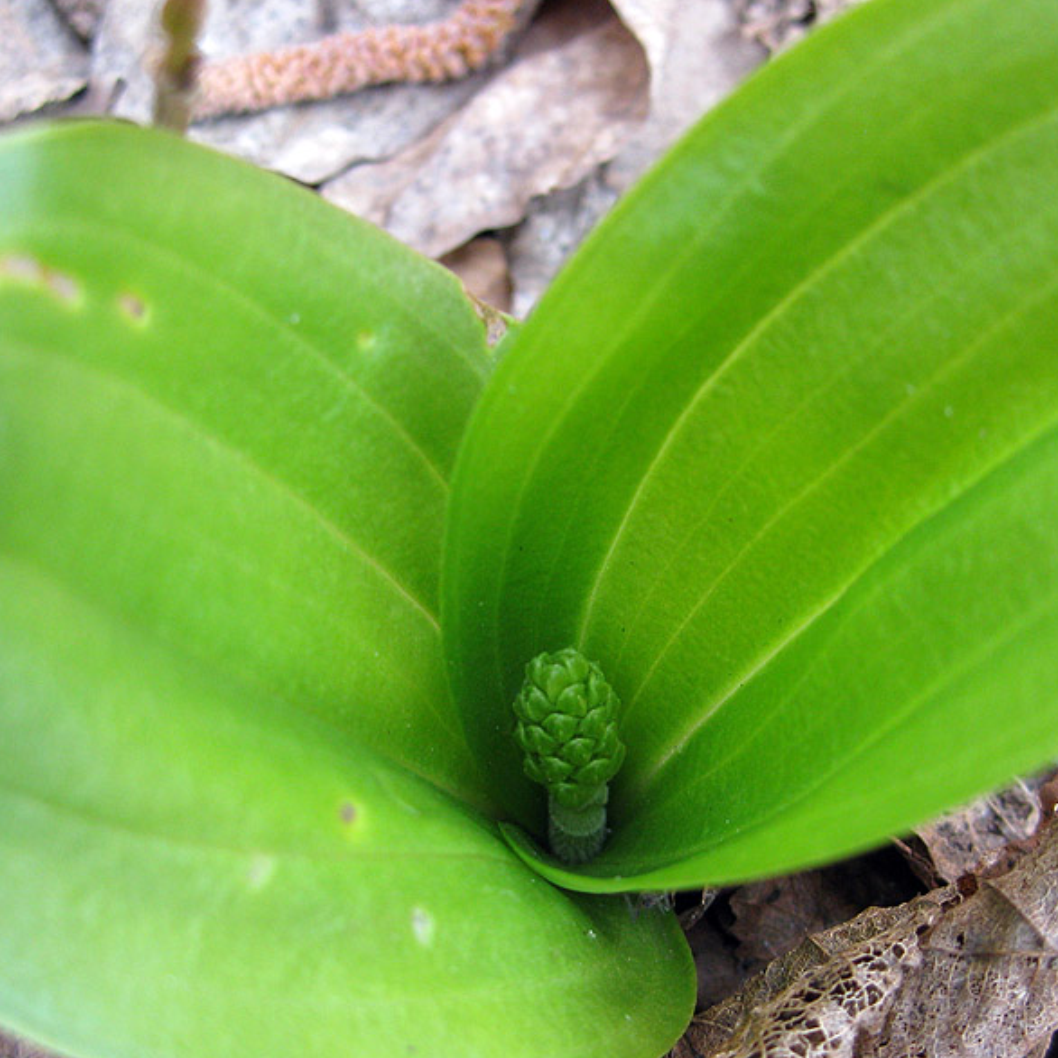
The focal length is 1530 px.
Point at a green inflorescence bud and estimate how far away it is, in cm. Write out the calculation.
Location: (571, 748)
Edges: (560, 649), (580, 862)
Span in pixels = √((580 − 560)² + (862 − 649)²) = 214 px
True span ≈ 1.2 cm
Depth = focal length × true span ÷ span in pixels = 1530 × 1.2 ÷ 214 = 8.6 cm
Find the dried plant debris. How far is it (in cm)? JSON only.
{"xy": [838, 1057], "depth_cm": 9.0}
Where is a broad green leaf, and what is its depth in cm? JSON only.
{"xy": [150, 640], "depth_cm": 6.8}
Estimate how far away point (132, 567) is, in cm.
6.7
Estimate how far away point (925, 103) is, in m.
0.073
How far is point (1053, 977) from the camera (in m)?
0.091
